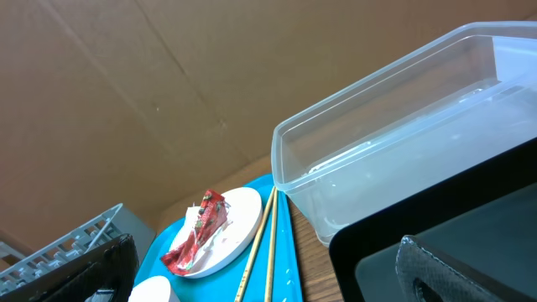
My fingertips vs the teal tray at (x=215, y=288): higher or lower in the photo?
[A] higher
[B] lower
A

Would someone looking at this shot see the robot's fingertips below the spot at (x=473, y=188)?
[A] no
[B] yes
B

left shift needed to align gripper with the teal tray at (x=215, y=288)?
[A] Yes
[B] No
A

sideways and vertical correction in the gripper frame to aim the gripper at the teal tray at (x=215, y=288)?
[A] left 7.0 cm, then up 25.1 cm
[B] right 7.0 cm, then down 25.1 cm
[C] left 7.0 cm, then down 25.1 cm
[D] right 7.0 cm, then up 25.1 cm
C

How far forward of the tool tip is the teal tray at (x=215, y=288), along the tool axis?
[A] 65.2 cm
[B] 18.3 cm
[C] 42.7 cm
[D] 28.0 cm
B

